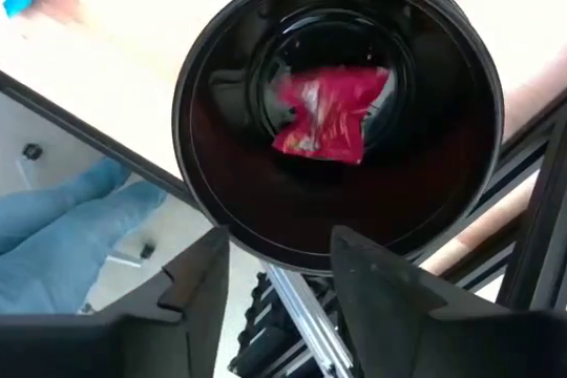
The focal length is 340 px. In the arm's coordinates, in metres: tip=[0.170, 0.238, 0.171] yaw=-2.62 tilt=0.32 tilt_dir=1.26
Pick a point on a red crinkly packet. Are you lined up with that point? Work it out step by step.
Red crinkly packet: pixel (327, 113)
Going straight down, the gripper lands at: (326, 93)
Error right in the image ≈ 0.003 m
Error up in the image ≈ -0.013 m
Image right, in the arm's axes = (cos(yaw), sin(yaw)) = (cos(-2.62), sin(-2.62)) = (-0.867, -0.498)
Image up, in the arm's axes = (-sin(yaw), cos(yaw)) = (0.498, -0.867)
Move = error right × image right + error up × image up = 0.003 × (-0.867, -0.498) + (-0.013) × (0.498, -0.867) = (-0.009, 0.010) m
New position = tip + move = (0.170, 0.238) + (-0.009, 0.010) = (0.161, 0.248) m
Length of the move = √((-0.009)² + 0.010²) = 0.013 m
Lined up (within 0.02 m)? 0.013 < 0.02, so yes
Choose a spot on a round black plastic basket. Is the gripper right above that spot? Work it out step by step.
Round black plastic basket: pixel (468, 167)
Going straight down, the gripper lands at: (326, 93)
Error right in the image ≈ 0.072 m
Error up in the image ≈ -0.002 m
Image right, in the arm's axes = (cos(yaw), sin(yaw)) = (cos(-2.62), sin(-2.62)) = (-0.867, -0.498)
Image up, in the arm's axes = (-sin(yaw), cos(yaw)) = (0.498, -0.867)
Move = error right × image right + error up × image up = 0.072 × (-0.867, -0.498) + (-0.002) × (0.498, -0.867) = (-0.063, -0.034) m
New position = tip + move = (0.170, 0.238) + (-0.063, -0.034) = (0.107, 0.204) m
Length of the move = √((-0.063)² + (-0.034)²) = 0.072 m
Lined up (within 0.02 m)? 0.072 ≥ 0.02, so no
